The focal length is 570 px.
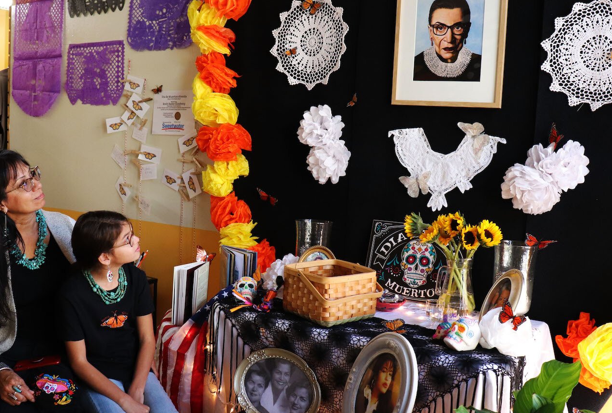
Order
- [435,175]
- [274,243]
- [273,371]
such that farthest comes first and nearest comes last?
[274,243]
[435,175]
[273,371]

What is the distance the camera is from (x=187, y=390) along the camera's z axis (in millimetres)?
2268

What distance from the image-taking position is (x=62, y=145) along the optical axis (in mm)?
3862

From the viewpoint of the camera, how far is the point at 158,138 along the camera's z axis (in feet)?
11.0

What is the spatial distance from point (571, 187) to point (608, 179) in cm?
15

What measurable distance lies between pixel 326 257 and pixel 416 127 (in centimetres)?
68

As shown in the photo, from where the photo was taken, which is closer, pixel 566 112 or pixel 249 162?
pixel 566 112

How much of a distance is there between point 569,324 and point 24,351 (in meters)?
2.01

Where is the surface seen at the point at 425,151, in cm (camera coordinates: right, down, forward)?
(51, -23, 243)

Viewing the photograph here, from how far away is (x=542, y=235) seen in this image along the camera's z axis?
2231 millimetres

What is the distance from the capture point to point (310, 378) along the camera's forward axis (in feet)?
6.41

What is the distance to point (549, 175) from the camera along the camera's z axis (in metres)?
2.13

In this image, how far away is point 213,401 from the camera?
2244 mm

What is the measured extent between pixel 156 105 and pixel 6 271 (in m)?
1.56

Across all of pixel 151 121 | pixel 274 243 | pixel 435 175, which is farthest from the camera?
pixel 151 121

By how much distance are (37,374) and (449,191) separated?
1.69 m

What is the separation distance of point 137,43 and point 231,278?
5.55 ft

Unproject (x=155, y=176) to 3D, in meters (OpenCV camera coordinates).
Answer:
(-0.89, -0.17, 3.38)

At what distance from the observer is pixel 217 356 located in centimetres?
223

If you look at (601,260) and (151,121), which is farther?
(151,121)

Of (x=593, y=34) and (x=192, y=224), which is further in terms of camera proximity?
(x=192, y=224)

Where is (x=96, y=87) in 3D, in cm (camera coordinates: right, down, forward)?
(-132, -75, 361)

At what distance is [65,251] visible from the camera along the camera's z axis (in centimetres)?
221
